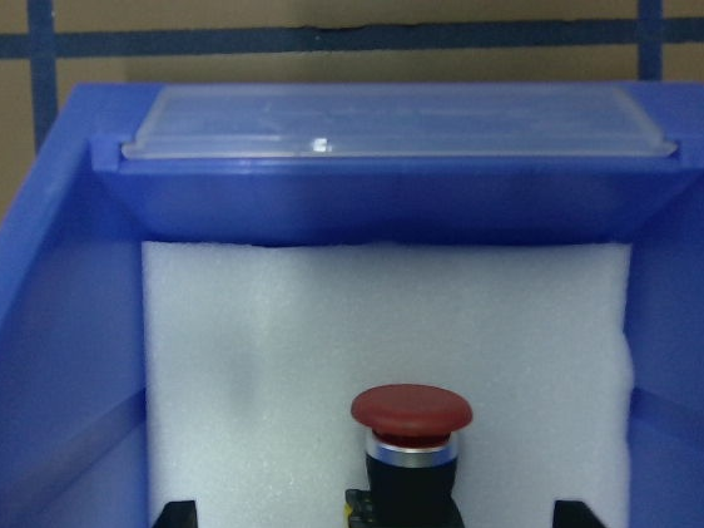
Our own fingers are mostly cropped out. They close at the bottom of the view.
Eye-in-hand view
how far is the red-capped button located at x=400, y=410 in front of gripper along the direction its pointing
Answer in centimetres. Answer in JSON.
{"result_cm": 2.1}

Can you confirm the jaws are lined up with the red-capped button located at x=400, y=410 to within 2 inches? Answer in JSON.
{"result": true}

